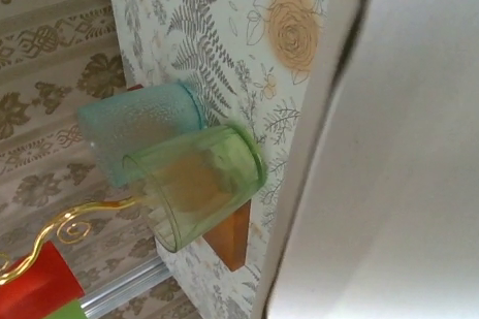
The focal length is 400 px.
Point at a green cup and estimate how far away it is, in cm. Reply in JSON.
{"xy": [189, 181], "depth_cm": 28.3}
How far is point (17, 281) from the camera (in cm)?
45.1
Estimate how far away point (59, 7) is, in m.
0.43
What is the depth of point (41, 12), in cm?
42.0
